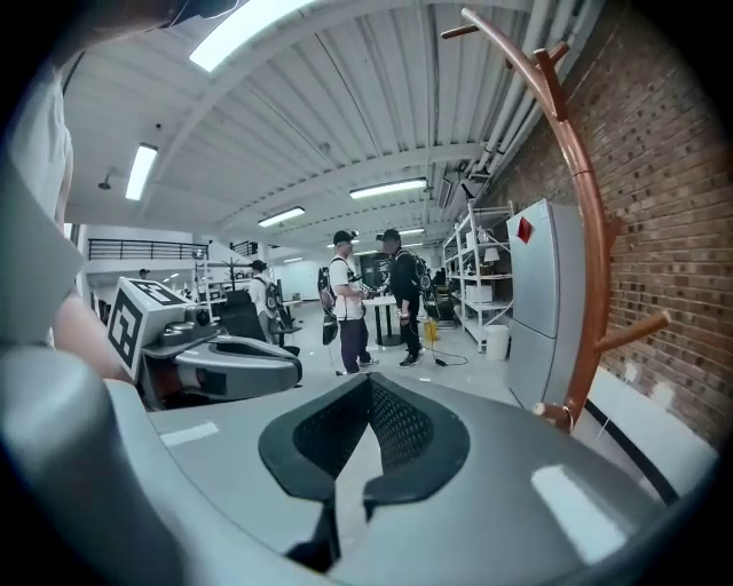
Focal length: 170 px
Comparing how far the surface at column 351, row 275 and the surface at column 307, row 354 are from the camera, the nearer is the surface at column 351, row 275.
The distance from the camera to the surface at column 245, row 386 is 0.11 meters.
The estimated depth of the surface at column 458, row 155 from the camera is 1.83 meters.
The depth of the surface at column 377, row 145 is 1.92 meters.
The estimated distance from the surface at column 406, row 153 to the surface at column 307, row 354 is 3.34 meters.
By my estimate, the surface at column 406, row 153 is 2.04 meters from the camera.
